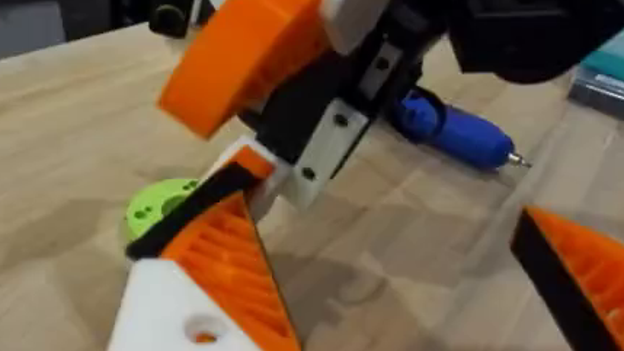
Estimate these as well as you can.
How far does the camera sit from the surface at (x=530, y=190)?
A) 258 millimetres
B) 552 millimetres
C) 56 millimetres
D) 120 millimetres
B) 552 millimetres
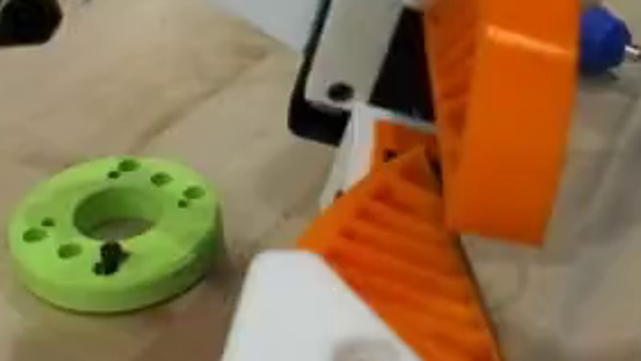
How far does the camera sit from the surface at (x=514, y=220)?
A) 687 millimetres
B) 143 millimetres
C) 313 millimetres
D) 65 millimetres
B) 143 millimetres
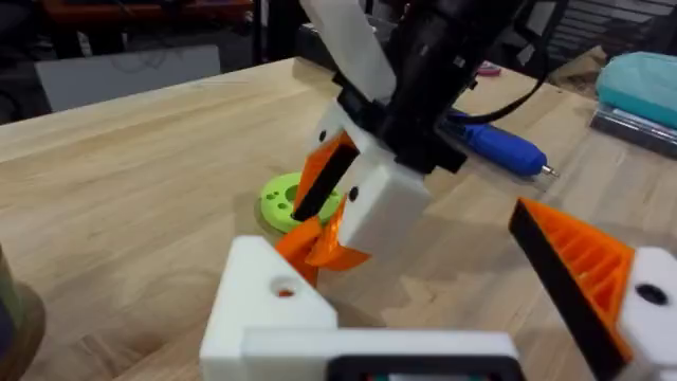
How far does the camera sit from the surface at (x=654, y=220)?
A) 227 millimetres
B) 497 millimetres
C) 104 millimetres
B) 497 millimetres
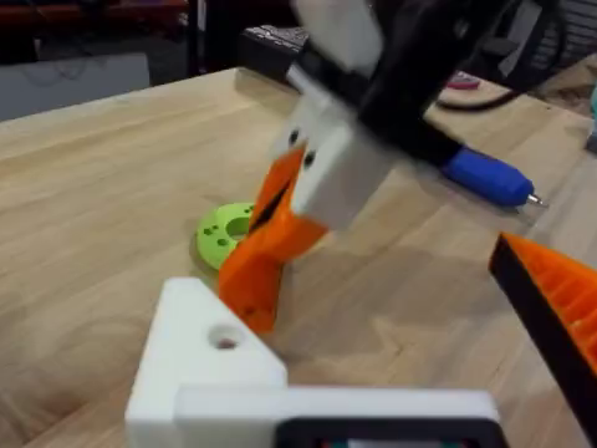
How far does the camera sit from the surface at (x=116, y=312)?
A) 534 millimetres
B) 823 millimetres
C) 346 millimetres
C) 346 millimetres
